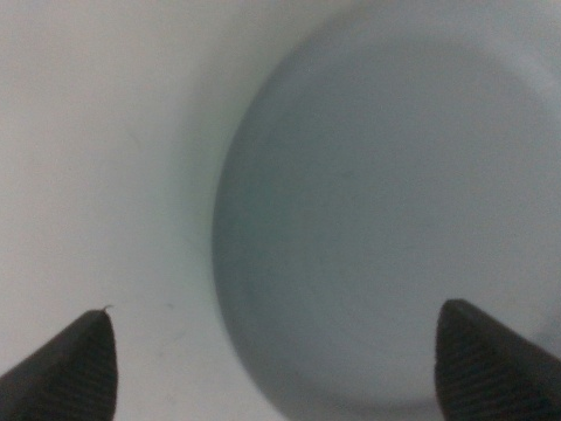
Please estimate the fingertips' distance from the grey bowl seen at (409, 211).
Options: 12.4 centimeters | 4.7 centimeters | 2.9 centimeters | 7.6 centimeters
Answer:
12.4 centimeters
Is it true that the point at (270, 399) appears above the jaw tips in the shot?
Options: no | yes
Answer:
no
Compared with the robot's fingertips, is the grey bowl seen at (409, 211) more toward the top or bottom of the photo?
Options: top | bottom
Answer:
top
